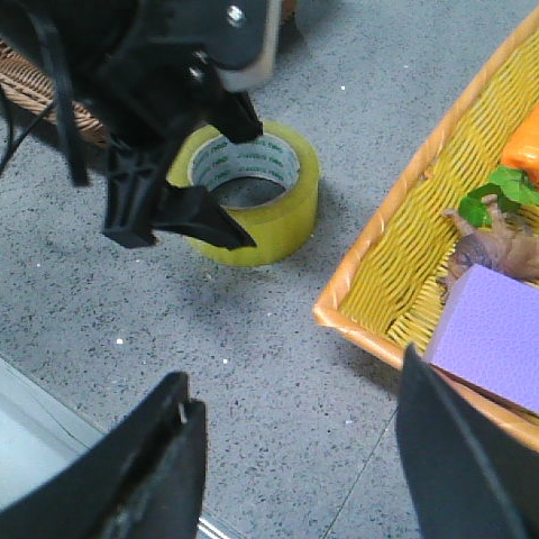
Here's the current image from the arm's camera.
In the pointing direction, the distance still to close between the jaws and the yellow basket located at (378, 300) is 8.7 inches.
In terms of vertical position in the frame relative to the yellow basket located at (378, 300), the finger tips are further down.
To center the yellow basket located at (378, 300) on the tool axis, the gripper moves 2.1 inches to the right and 3.1 inches down.
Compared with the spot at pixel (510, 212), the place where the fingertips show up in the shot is lower.
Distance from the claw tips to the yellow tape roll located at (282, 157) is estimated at 13.1 inches.
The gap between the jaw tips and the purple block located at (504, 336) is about 8.1 inches.
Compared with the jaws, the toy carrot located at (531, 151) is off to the right.
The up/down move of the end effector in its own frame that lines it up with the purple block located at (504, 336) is 2.8 inches down.
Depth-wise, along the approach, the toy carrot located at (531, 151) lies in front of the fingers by 12.5 inches.
